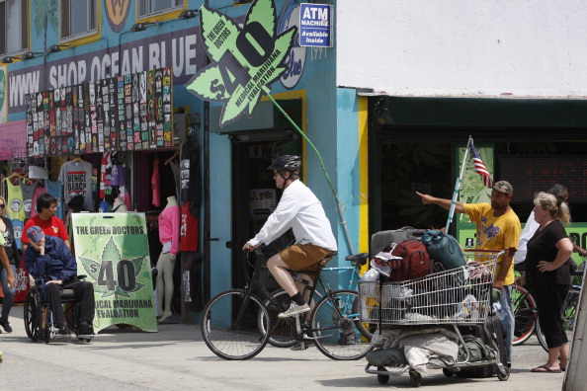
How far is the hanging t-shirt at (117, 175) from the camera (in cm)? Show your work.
Endpoints: (117, 164), (117, 186)
Actual size ≈ 33.1 cm
Size in pixels = 186 − 164 = 22 px
Focal length ≈ 1200 px
Distance from the camera = focal length × actual size ÷ size in pixels = 1200 × 33.1 ÷ 22 = 1805.5 cm
